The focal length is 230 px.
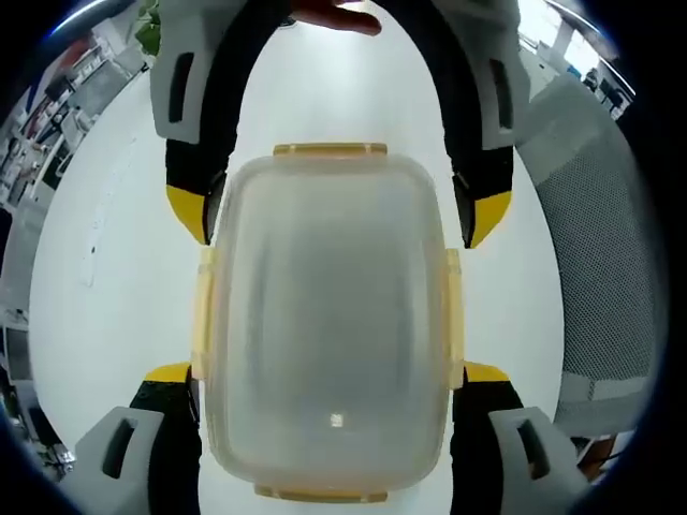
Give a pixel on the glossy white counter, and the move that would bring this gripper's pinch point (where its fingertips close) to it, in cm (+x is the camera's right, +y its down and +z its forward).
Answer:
(322,107), offset (-1.7, -23.1, 10.3)

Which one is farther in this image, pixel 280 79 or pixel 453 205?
pixel 280 79

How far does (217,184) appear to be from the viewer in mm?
84

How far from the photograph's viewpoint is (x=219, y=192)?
0.297ft

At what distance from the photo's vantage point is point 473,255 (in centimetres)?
16.6

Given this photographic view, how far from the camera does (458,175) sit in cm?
8.2

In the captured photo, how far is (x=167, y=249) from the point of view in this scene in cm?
17.9

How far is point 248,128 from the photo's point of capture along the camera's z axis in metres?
0.222

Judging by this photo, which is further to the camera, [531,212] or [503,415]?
[531,212]

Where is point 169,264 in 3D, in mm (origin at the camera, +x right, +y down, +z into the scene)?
(-163, 5, 174)

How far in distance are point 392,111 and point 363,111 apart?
0.115ft

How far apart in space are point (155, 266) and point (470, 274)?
0.293m

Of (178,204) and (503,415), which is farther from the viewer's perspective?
(178,204)

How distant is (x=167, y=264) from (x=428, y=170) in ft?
0.876

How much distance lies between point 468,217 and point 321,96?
0.252 meters

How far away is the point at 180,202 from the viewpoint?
0.274ft

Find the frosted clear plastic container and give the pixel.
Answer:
(327,322)

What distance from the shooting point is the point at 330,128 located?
0.213m

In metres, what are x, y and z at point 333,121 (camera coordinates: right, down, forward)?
(-0.006, -0.151, 0.217)
